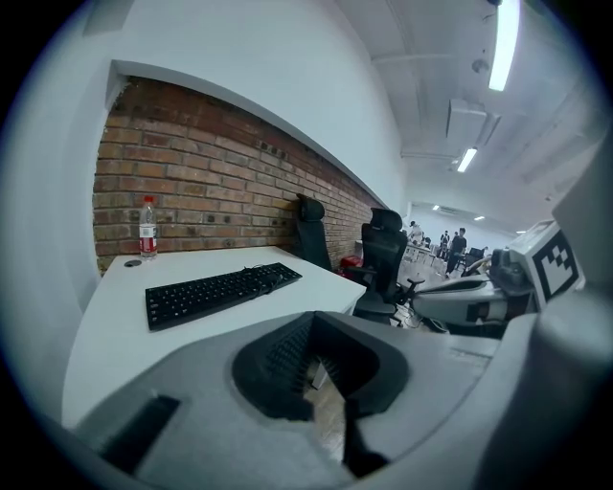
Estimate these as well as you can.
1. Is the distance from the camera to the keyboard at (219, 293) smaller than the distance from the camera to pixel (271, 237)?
yes
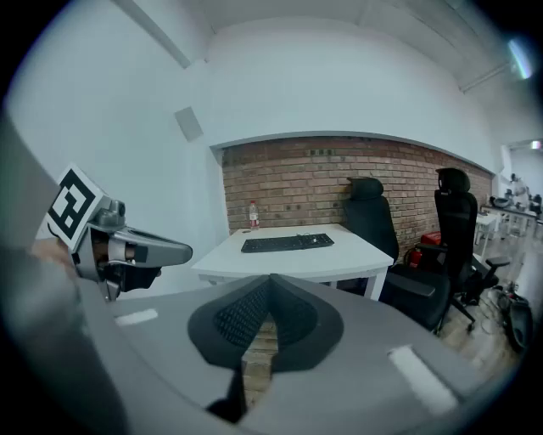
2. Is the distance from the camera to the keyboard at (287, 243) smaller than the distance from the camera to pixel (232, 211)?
yes
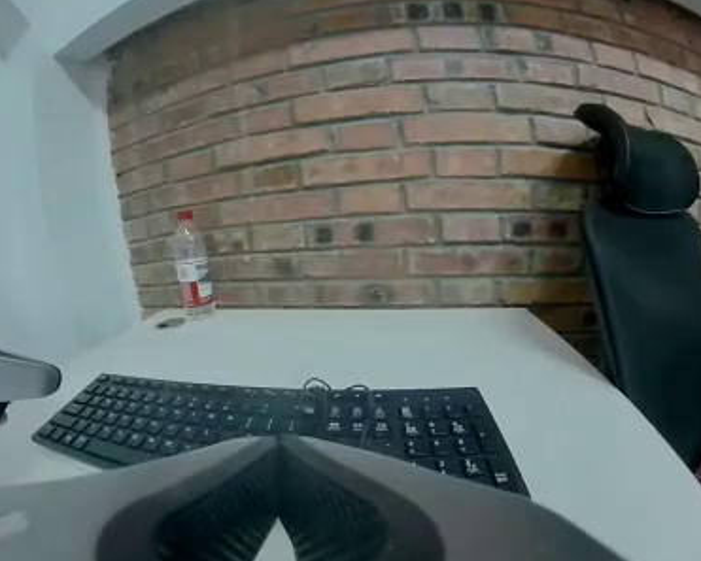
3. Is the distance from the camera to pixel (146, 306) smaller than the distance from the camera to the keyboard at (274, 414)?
no
